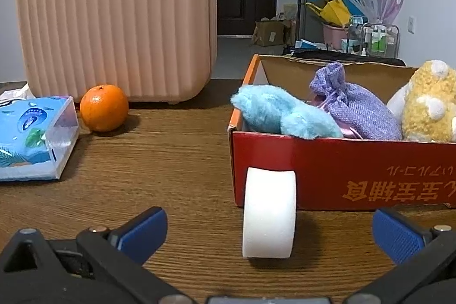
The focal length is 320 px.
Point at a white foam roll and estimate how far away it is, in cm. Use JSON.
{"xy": [269, 213], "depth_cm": 18.3}
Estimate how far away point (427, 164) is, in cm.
23.0
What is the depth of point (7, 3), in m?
2.174
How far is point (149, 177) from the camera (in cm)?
29.2
